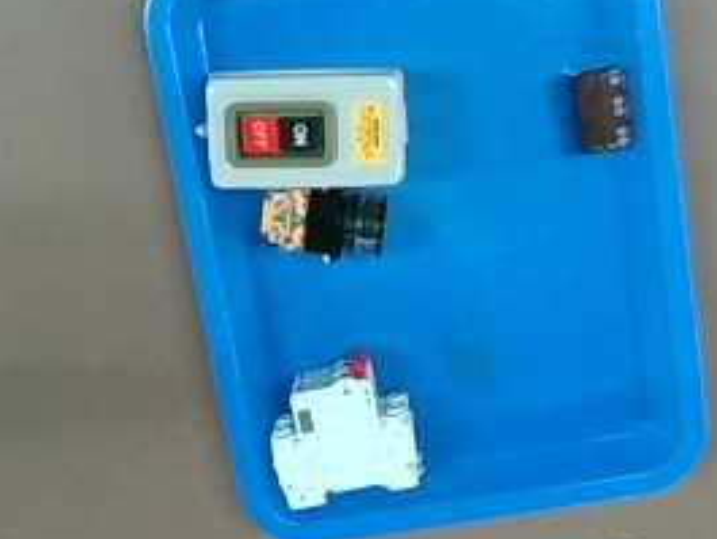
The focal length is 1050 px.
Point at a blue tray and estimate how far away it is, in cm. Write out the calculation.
Pixel: (523, 299)
Edge pixels: (191, 257), (680, 179)
Size in pixels = sqrt((680 - 191)**2 + (257 - 179)**2) = 495 px
Actual size ~ 26.3 cm
Distance from the camera = focal length * actual size / size in pixels = 1050 * 26.3 / 495 = 55.8 cm
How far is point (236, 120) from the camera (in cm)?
52.2
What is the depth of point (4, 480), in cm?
62.1
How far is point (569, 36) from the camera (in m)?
0.568
